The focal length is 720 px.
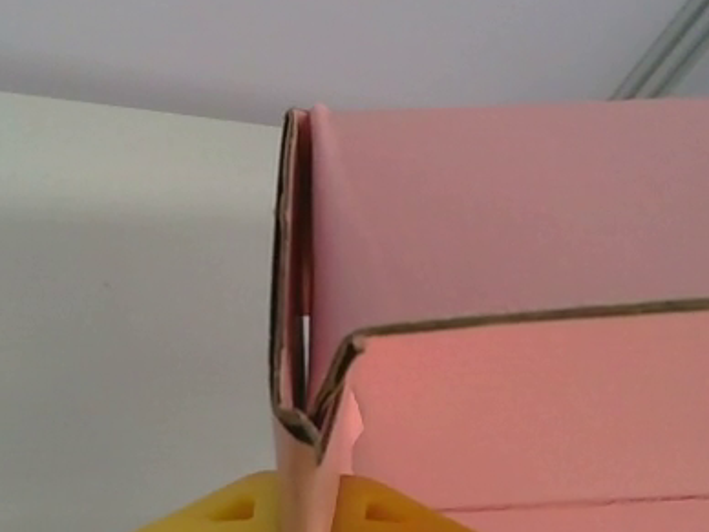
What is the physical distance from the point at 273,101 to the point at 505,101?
0.26 metres

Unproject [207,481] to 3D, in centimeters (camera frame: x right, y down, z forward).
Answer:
(-6.9, 10.1, 33.3)

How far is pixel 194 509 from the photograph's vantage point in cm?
8.2

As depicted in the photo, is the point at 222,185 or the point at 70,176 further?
the point at 222,185

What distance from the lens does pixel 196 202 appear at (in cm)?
46.9

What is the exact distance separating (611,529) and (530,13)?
600 mm

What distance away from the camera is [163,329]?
0.38 metres

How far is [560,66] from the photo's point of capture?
0.74 m

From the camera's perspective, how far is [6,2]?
17.82 inches

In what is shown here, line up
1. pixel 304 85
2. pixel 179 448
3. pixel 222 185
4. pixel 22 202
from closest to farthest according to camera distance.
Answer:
pixel 179 448
pixel 22 202
pixel 222 185
pixel 304 85

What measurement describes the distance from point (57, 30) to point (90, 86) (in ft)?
0.17

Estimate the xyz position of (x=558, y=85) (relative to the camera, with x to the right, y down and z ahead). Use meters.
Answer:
(0.213, -0.189, 0.761)

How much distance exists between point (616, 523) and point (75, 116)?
43.3cm

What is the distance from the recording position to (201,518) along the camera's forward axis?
0.08 m

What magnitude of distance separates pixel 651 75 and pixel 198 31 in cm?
49.1

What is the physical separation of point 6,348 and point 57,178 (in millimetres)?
133

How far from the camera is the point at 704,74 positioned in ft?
2.42

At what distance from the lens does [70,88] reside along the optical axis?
521 mm

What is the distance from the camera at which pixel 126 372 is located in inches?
13.87

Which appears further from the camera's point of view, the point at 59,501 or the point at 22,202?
the point at 22,202

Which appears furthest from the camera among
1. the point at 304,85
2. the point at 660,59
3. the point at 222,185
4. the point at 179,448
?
the point at 660,59

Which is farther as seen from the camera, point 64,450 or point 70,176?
point 70,176

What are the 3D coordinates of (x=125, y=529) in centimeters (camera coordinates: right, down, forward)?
(-9.7, 11.1, 29.8)
